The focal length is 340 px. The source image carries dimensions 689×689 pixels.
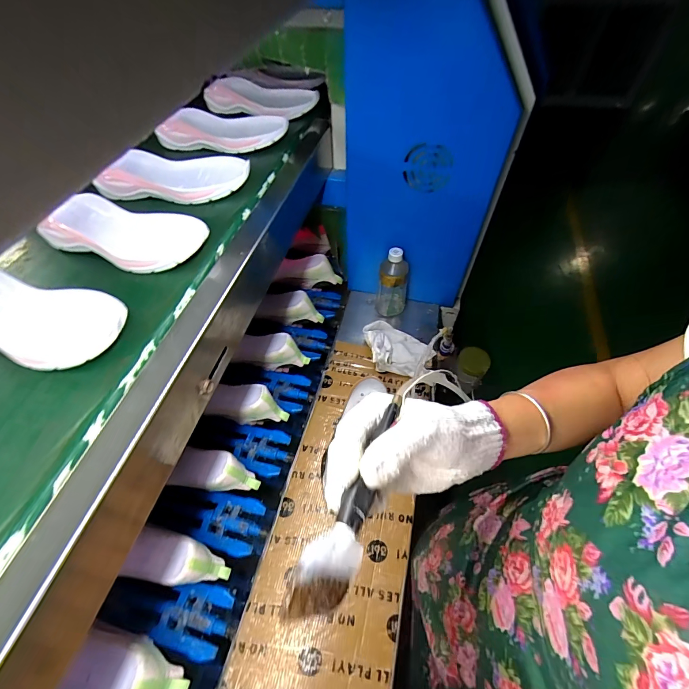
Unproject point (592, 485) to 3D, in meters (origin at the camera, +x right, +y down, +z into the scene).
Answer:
(0.172, 0.098, 0.238)

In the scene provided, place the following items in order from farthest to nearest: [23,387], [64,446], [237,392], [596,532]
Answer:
[237,392] > [23,387] > [64,446] > [596,532]

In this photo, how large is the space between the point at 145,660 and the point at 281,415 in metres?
0.398

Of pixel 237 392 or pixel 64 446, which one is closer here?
pixel 64 446

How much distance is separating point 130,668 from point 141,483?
243mm

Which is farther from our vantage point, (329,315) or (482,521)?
(329,315)

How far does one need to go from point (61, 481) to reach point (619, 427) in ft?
1.391

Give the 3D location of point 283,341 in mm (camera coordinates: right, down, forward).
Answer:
(-133, -7, 753)

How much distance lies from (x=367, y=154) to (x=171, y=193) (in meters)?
0.337

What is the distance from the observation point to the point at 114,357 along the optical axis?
0.344 metres

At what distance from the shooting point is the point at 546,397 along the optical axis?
33.0cm

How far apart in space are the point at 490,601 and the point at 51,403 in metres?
0.470

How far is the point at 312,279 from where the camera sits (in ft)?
3.009

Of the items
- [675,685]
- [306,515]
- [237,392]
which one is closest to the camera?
[675,685]

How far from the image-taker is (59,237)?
0.423 metres

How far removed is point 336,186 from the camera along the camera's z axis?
68.4 centimetres

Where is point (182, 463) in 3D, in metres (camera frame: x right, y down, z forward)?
(-0.304, 0.224, 0.642)

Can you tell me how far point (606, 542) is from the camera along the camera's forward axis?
0.664ft

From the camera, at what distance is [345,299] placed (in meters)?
0.938

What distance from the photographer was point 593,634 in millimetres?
194

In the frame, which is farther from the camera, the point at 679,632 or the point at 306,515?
the point at 306,515

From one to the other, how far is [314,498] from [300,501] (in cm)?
2.5

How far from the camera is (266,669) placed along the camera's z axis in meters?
0.485
